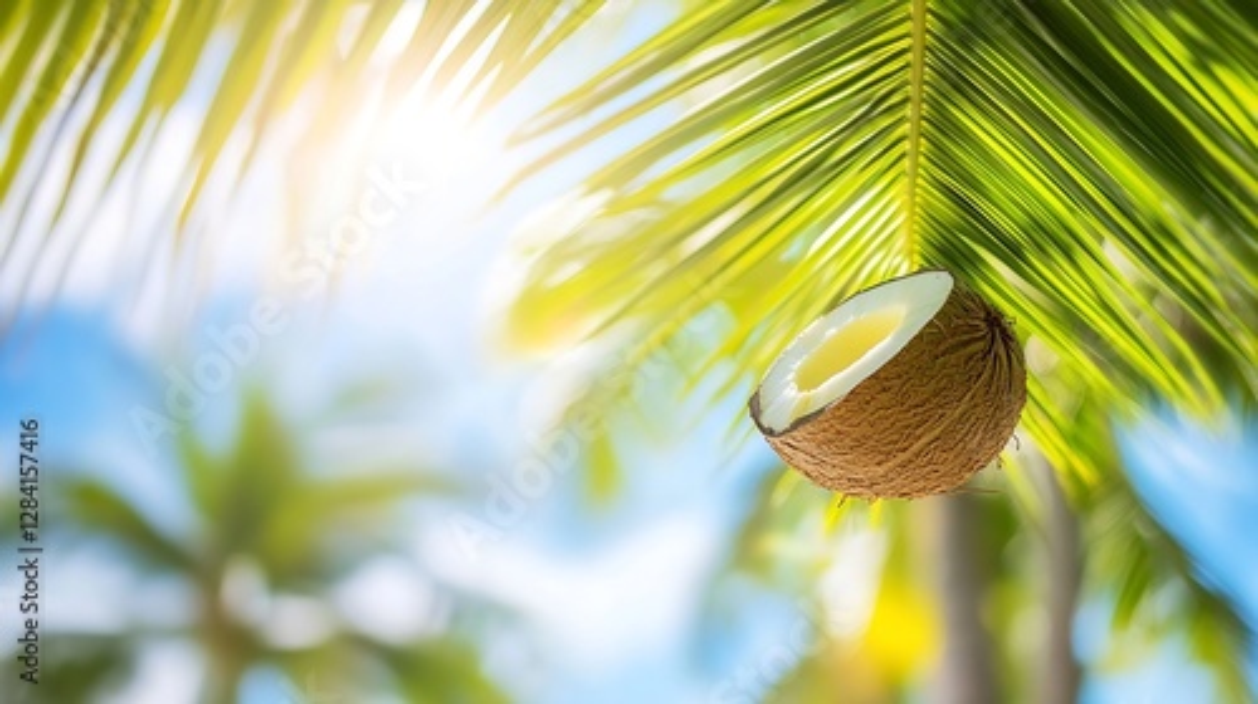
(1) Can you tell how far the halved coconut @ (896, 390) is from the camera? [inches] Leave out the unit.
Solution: 43.9
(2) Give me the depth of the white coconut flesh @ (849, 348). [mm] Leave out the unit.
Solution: 1155
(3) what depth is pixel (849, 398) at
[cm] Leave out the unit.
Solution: 111.5
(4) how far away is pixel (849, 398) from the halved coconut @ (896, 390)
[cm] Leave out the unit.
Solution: 2.1
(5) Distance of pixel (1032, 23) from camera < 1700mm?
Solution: Yes.
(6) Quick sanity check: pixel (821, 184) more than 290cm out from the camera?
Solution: No.
